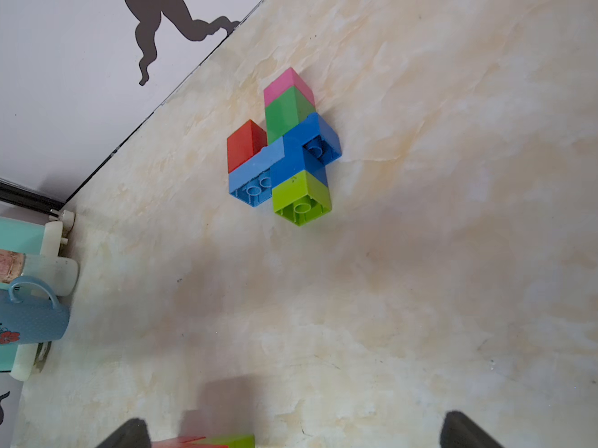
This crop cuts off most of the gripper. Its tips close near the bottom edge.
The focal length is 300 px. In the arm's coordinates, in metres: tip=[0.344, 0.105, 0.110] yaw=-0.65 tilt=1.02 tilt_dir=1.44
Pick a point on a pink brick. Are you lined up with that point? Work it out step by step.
Pink brick: at (289, 80)
Spot straight below the gripper: (408, 414)
Offset right in the picture ≈ -0.052 m
Offset up in the picture ≈ 0.229 m
Picture right, in the arm's axes = (cos(yaw), sin(yaw)) = (cos(-0.65), sin(-0.65)) = (0.796, -0.605)
Picture up, in the arm's axes = (-sin(yaw), cos(yaw)) = (0.605, 0.796)
Move = offset right × picture right + offset up × picture up = -0.052 × (0.796, -0.605) + 0.229 × (0.605, 0.796) = (0.097, 0.214) m
Goal = tip + move = (0.344, 0.105) + (0.097, 0.214) = (0.441, 0.319) m
Distance to move = √(0.097² + 0.214²) = 0.235 m
Lined up (within 0.02 m)? 0.235 ≥ 0.02, so no
